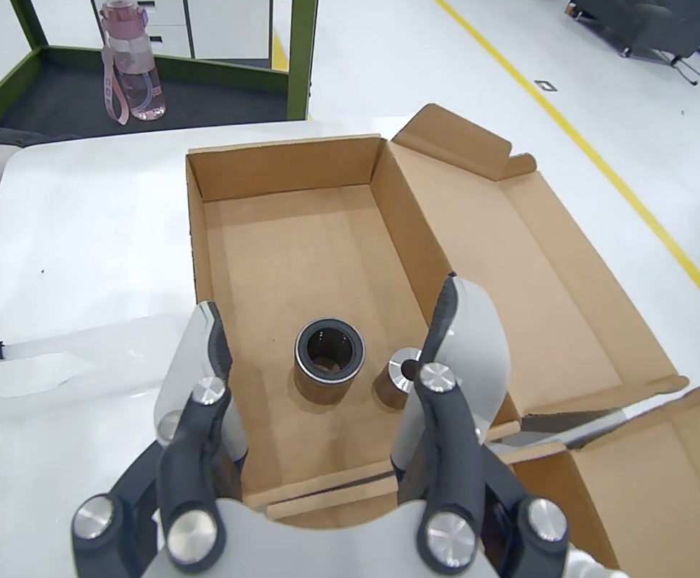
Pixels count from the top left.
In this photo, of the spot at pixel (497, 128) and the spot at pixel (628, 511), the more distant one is the spot at pixel (497, 128).
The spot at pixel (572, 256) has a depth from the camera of 433 millimetres.
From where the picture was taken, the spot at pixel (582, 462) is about 238 millimetres away.
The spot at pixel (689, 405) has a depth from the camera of 309 millimetres.
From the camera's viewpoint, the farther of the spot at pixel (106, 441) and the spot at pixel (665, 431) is the spot at pixel (665, 431).
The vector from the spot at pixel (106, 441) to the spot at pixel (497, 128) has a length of 1832 millimetres.
